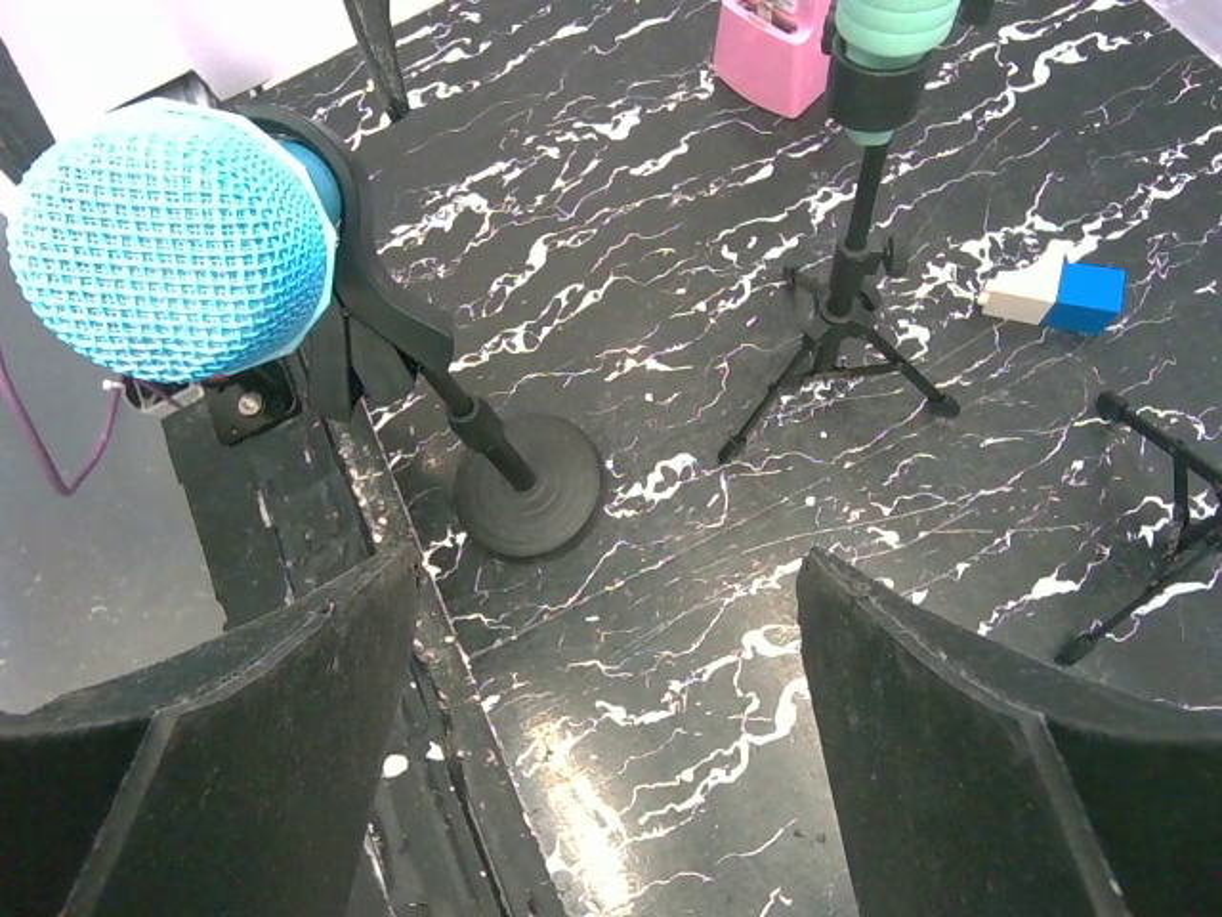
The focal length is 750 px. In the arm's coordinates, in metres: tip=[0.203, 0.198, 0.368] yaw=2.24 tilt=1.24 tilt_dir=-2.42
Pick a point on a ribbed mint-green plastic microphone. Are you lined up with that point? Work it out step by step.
Ribbed mint-green plastic microphone: at (888, 33)
Spot straight below the gripper: (691, 699)
Offset right in the picture ≈ 0.076 m
Offset up in the picture ≈ 0.146 m
Picture right, in the arm's axes = (cos(yaw), sin(yaw)) = (cos(2.24), sin(2.24)) = (-0.620, 0.784)
Picture up, in the arm's axes = (-sin(yaw), cos(yaw)) = (-0.784, -0.620)
Move = offset right × picture right + offset up × picture up = 0.076 × (-0.620, 0.784) + 0.146 × (-0.784, -0.620) = (-0.162, -0.031) m
New position = tip + move = (0.203, 0.198) + (-0.162, -0.031) = (0.041, 0.167) m
Distance to move = √((-0.162)² + (-0.031)²) = 0.165 m
Lined up (within 0.02 m)? 0.165 ≥ 0.02, so no
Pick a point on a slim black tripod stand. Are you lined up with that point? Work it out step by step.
Slim black tripod stand: at (846, 306)
Spot straight below the gripper: (691, 699)
Offset right in the picture ≈ 0.102 m
Offset up in the picture ≈ 0.205 m
Picture right, in the arm's axes = (cos(yaw), sin(yaw)) = (cos(2.24), sin(2.24)) = (-0.620, 0.784)
Picture up, in the arm's axes = (-sin(yaw), cos(yaw)) = (-0.784, -0.620)
Move = offset right × picture right + offset up × picture up = 0.102 × (-0.620, 0.784) + 0.205 × (-0.784, -0.620) = (-0.224, -0.047) m
New position = tip + move = (0.203, 0.198) + (-0.224, -0.047) = (-0.021, 0.151) m
Distance to move = √((-0.224)² + (-0.047)²) = 0.229 m
Lined up (within 0.02 m)? 0.229 ≥ 0.02, so no
